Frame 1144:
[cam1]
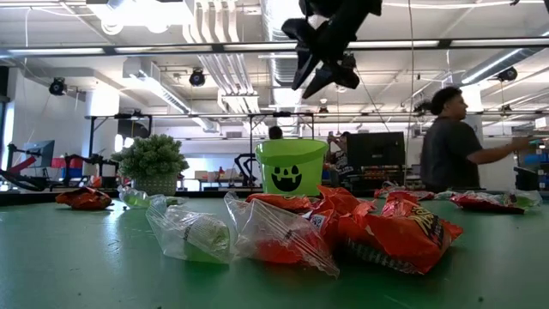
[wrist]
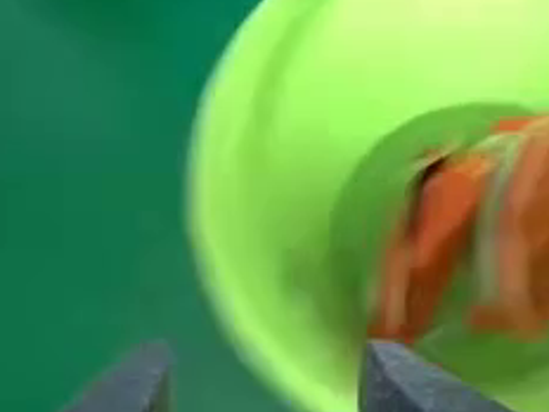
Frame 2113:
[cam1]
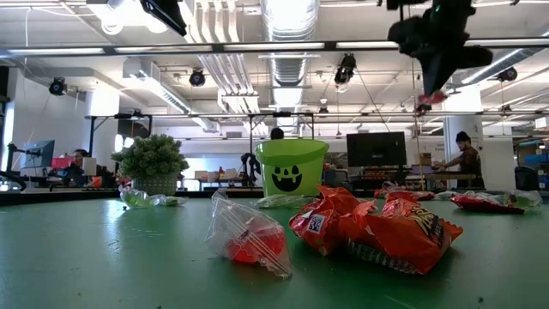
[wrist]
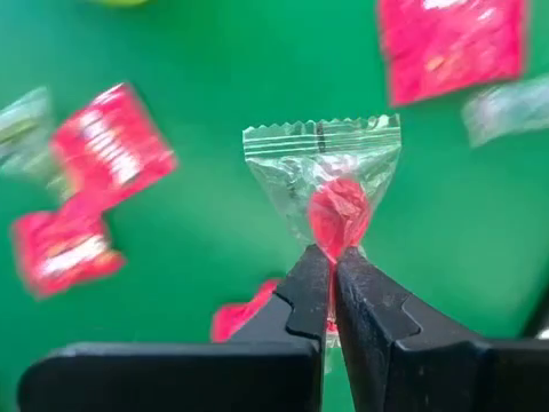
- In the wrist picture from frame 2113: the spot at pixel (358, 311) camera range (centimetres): 7.5
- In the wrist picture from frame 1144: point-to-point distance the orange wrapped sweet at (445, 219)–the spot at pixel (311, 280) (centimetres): 5.3
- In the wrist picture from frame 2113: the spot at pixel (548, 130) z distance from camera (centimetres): 24.9
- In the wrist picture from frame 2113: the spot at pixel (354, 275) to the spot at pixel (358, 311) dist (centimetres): 1.0
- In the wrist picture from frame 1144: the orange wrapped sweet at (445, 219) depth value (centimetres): 28.0
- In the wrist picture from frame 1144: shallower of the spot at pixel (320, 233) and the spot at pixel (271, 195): spot at pixel (271, 195)
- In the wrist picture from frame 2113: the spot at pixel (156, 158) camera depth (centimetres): 30.0
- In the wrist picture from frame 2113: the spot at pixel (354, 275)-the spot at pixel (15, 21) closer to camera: spot at pixel (354, 275)
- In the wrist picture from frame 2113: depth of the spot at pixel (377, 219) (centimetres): 27.8
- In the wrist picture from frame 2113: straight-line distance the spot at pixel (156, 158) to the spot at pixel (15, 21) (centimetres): 15.8
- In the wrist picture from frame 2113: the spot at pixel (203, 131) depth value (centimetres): 29.4
